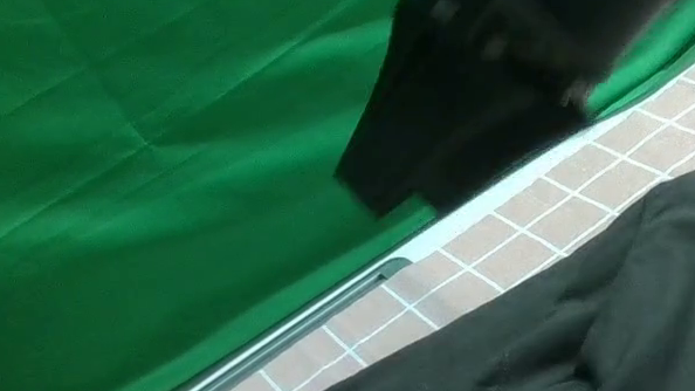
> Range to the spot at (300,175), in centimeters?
About 69.7 centimeters from the camera.
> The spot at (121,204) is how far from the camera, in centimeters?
About 64.7 centimeters.
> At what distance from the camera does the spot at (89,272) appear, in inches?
I'd say 25.6 inches.
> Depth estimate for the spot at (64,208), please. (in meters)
It's 0.632 meters away.
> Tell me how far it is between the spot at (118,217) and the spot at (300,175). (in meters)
~0.118 meters
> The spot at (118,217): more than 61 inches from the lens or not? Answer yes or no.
No
